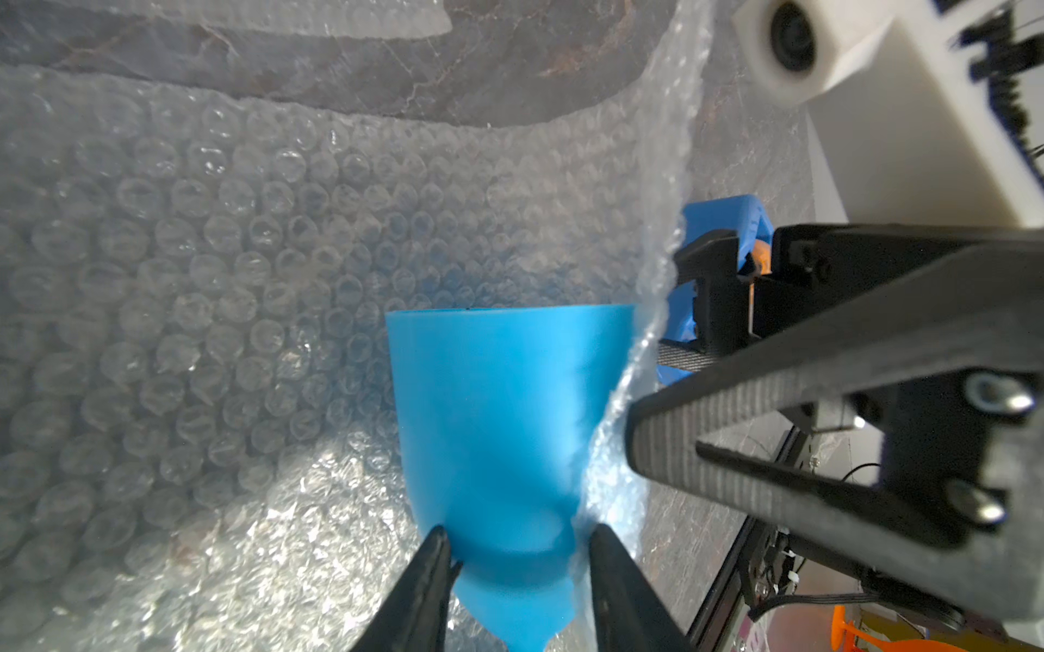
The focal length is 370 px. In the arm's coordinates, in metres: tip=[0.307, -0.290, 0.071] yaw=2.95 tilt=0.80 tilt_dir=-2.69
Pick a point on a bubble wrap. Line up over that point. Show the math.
Bubble wrap: pixel (219, 236)
Where the gripper would land: (518, 536)
Error right in the picture ≈ -0.060 m
Error up in the picture ≈ 0.076 m
Picture right, in the arm's axes = (cos(yaw), sin(yaw)) = (cos(2.95), sin(2.95)) = (-0.982, 0.190)
Picture up, in the arm's axes = (-sin(yaw), cos(yaw)) = (-0.190, -0.982)
Move = error right * picture right + error up * picture up = -0.060 * (-0.982, 0.190) + 0.076 * (-0.190, -0.982) = (0.044, -0.086) m
Goal = tip + move = (0.307, -0.290) + (0.044, -0.086) = (0.351, -0.376) m
Length of the move = sqrt(0.044^2 + (-0.086)^2) = 0.097 m
Already lined up (within 0.02 m)? 0.097 >= 0.02, so no
